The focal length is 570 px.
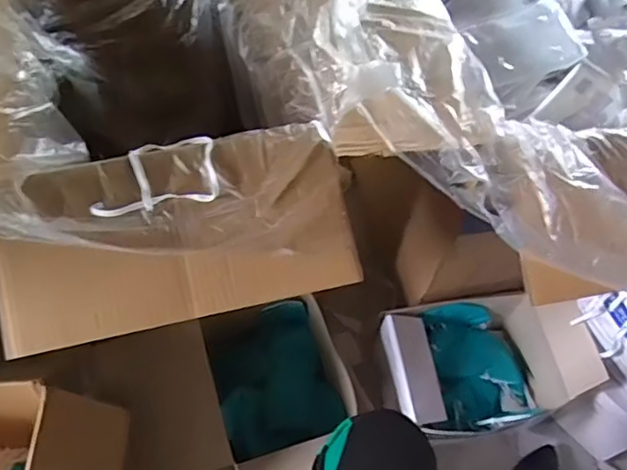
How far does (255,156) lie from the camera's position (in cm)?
65.2

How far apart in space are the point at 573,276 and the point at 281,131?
0.377 m

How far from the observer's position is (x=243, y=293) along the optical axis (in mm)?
638

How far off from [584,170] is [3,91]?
68.3cm

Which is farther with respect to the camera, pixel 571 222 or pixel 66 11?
pixel 66 11

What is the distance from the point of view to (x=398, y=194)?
131.0cm

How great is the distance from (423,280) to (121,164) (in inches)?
22.75

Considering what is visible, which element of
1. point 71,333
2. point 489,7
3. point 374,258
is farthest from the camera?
point 374,258

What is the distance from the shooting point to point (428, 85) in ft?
2.345

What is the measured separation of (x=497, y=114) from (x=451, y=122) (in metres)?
0.060

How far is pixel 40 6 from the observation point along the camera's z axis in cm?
91.3

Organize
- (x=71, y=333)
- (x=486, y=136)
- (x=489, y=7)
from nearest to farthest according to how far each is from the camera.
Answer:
(x=71, y=333), (x=486, y=136), (x=489, y=7)

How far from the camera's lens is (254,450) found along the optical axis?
966mm

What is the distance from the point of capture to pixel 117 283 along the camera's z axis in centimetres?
60.8

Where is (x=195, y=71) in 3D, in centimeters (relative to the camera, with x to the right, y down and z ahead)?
(-21.0, -29.2, 100.8)

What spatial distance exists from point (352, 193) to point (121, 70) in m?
0.614

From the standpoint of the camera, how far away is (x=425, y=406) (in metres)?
0.916

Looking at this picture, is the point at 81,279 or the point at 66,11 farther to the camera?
the point at 66,11

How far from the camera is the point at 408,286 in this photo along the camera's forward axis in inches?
42.94

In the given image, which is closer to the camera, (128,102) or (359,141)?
(359,141)

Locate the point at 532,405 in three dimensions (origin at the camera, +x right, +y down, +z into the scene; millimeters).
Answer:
(399, 311, 1046)

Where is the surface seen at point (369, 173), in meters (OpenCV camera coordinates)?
(0.132, -0.144, 1.340)

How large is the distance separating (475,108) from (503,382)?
0.553 metres
